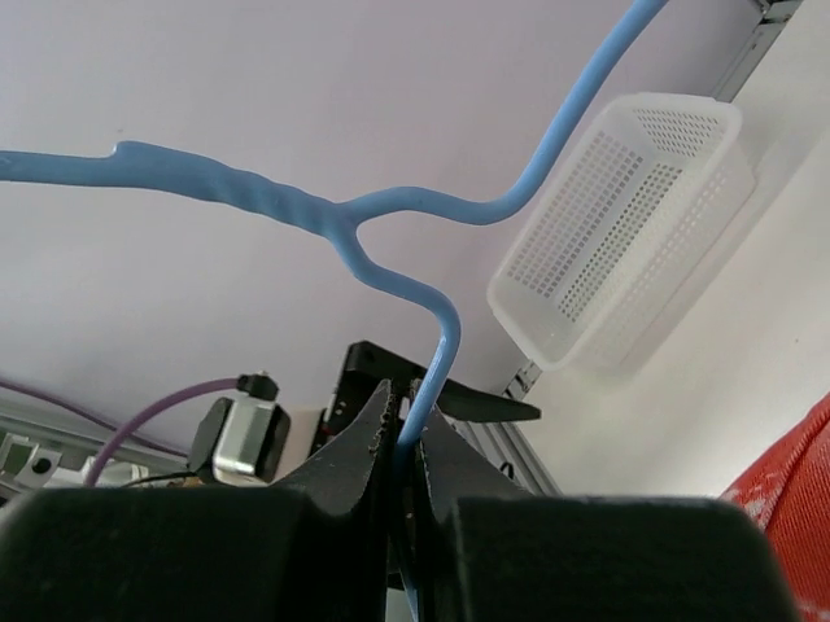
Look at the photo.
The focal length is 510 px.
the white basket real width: 34.7 cm
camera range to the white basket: 71.9 cm
